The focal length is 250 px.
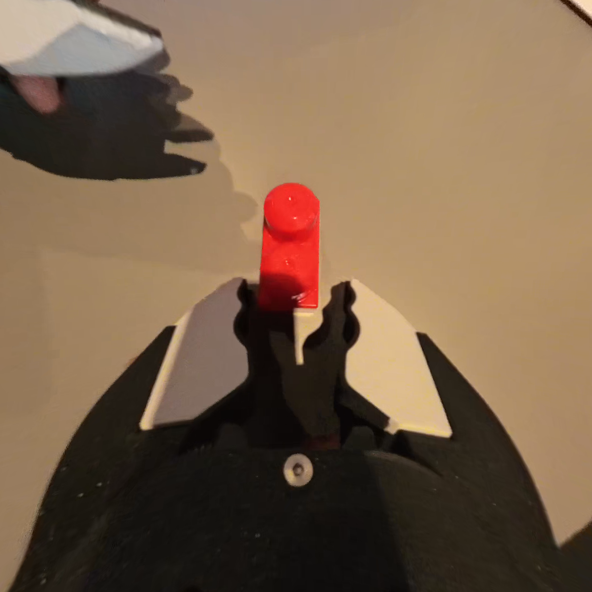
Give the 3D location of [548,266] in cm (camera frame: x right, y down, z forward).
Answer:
(15.6, -1.8, 15.3)

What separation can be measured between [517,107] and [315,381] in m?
0.24

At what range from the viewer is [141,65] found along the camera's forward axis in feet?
0.60

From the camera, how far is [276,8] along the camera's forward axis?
0.20 metres

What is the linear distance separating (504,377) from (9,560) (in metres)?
0.27

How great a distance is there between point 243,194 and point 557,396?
0.22 metres

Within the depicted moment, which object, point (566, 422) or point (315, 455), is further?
point (566, 422)

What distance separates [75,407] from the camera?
13.7 centimetres

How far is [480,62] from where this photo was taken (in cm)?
18.4

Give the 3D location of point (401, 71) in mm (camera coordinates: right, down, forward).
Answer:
(78, -166, 183)

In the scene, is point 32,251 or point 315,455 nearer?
point 315,455

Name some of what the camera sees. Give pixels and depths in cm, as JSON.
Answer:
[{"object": "red block", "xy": [289, 253], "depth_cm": 13.1}]

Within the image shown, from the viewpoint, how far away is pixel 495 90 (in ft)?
0.59

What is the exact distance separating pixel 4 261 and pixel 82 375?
90mm

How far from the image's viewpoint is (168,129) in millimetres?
173

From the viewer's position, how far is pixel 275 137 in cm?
17.2

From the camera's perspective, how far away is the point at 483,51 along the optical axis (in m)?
0.19
